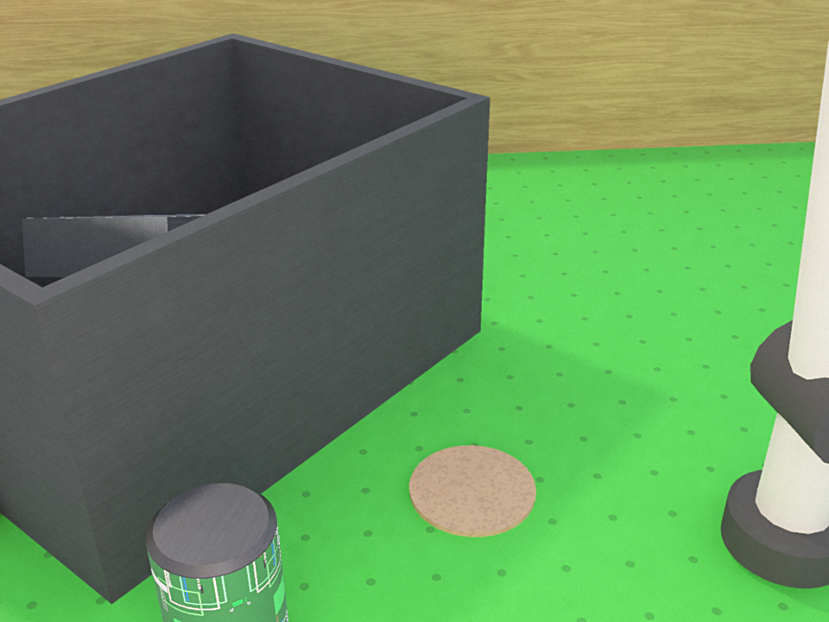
Q1. How far is the coaster at pixel (472, 491) from me, looking through this camera?
A) 50.4 in B) 13.4 in C) 26.0 in D) 6.9 in
A1. C

Q2. Estimate the distance that separates the coaster at pixel (472, 491) and the spot at pixel (812, 453).
A) 14.0 in B) 9.0 in C) 21.9 in
A2. B

Q3. If you stretched a string from the spot at pixel (349, 423) straight to the spot at pixel (11, 352), how long would it be?
A) 85.7 in B) 11.1 in C) 43.4 in D) 21.9 in
A3. B

Q4. Not the pixel distance, the real one: how far is the spot at pixel (82, 174) from the spot at pixel (567, 380)?
A) 17.7 in B) 55.1 in C) 97.2 in D) 31.3 in
A4. A

